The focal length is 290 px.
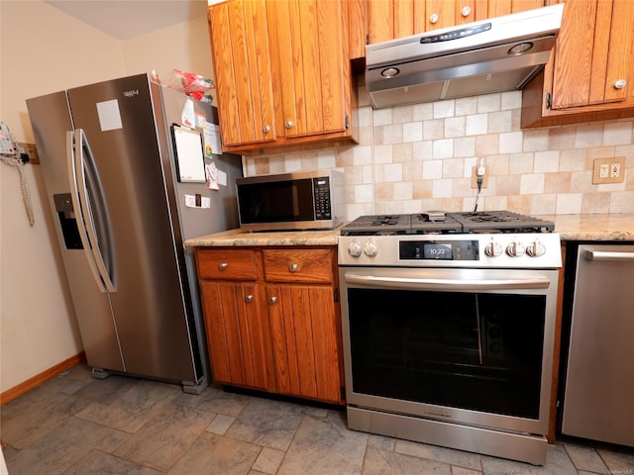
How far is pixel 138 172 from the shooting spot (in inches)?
60.6

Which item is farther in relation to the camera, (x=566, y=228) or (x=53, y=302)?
(x=53, y=302)

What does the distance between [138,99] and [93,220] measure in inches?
28.1

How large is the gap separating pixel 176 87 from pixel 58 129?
2.25ft

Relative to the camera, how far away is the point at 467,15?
1265 mm

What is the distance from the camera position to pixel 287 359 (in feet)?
4.81

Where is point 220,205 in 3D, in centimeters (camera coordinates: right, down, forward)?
(-63, -21, 189)

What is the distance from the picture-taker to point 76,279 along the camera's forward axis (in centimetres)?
183

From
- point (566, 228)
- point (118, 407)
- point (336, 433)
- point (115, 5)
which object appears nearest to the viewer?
point (566, 228)

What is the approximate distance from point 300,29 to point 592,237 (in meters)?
1.56

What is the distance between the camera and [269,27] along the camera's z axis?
1.53 meters

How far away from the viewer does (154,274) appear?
163 centimetres

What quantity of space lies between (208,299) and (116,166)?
2.87ft

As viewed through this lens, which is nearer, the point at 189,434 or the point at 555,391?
the point at 555,391

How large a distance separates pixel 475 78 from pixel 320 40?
0.77 metres

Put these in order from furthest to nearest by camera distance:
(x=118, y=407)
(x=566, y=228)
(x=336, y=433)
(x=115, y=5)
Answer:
(x=115, y=5) > (x=118, y=407) > (x=336, y=433) > (x=566, y=228)

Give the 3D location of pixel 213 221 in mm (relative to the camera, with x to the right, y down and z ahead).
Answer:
(-650, -103, 1823)

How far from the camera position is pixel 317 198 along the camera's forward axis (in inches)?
60.7

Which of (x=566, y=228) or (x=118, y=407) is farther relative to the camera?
(x=118, y=407)

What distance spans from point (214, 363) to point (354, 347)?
0.84 meters

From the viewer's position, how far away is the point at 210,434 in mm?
1419

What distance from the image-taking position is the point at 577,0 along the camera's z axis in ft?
3.97

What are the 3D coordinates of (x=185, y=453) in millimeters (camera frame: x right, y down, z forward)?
(-599, 987, 1324)
